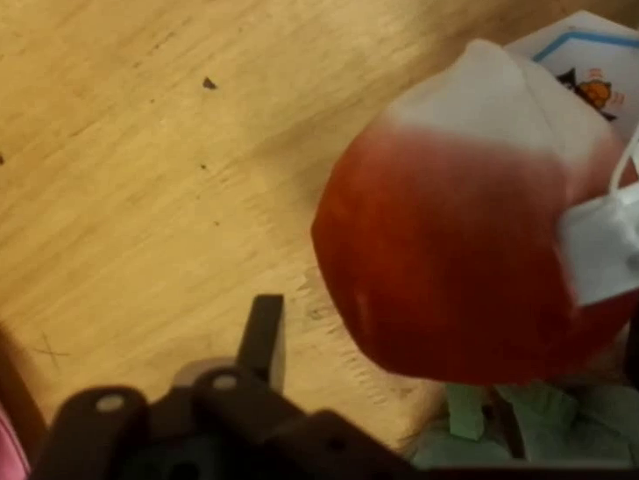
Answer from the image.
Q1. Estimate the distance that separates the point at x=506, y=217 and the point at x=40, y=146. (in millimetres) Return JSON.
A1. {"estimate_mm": 179}

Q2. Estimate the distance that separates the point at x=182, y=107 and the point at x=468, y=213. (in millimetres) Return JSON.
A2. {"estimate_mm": 121}

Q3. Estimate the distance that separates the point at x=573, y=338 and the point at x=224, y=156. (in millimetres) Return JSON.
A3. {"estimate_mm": 129}

